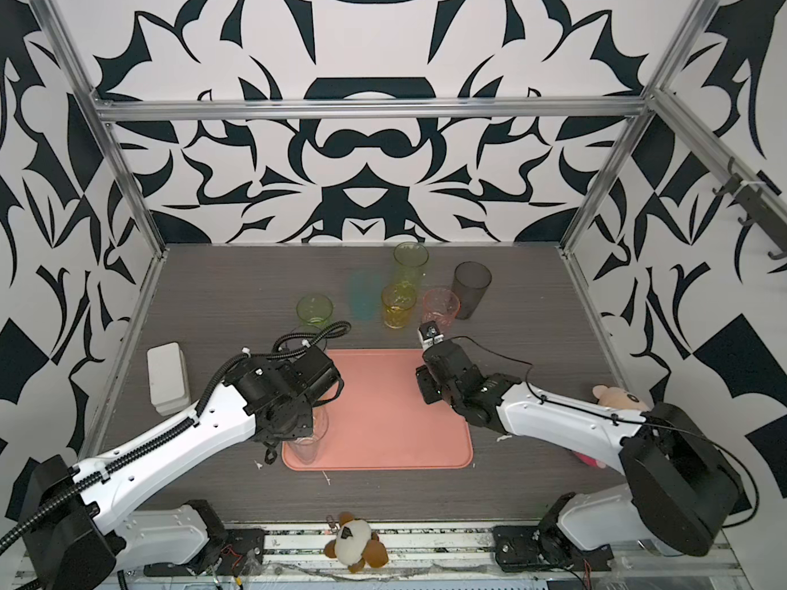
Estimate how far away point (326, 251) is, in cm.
126.0
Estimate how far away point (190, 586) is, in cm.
72.7
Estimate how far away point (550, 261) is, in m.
1.247
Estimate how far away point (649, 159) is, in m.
1.013
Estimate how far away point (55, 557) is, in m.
0.389
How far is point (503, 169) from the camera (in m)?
1.112
